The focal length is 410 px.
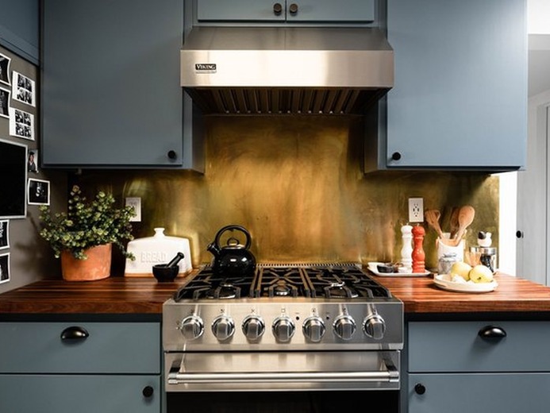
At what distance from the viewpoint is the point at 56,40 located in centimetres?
169

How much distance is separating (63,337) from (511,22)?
2080 millimetres

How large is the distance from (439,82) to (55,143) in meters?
1.60

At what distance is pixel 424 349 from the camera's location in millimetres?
1391

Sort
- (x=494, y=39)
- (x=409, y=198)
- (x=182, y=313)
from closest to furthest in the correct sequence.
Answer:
(x=182, y=313)
(x=494, y=39)
(x=409, y=198)

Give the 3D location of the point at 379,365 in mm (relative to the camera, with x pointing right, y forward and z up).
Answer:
(349, 1361, -530)

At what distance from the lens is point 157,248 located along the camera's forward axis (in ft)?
6.13

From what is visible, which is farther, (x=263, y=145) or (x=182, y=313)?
(x=263, y=145)

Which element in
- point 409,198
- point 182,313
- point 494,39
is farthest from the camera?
point 409,198

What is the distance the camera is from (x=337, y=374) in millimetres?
1339

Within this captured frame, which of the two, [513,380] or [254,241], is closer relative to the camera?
[513,380]

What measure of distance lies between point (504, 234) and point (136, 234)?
6.06ft

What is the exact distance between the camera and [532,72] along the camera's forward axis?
3.54 metres

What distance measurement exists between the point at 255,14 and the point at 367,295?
1.20 m

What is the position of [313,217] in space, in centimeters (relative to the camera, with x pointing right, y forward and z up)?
(19, 204, -5)

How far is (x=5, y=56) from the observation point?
1.51 meters

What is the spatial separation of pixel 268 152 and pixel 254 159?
3.1 inches

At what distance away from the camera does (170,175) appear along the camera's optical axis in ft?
6.69

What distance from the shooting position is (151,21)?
1.70m

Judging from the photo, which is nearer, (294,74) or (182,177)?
(294,74)

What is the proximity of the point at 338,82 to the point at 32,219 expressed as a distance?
1.34 meters

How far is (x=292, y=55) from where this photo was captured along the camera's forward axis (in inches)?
58.7

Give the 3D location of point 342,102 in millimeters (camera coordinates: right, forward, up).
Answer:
(303, 1837, 468)
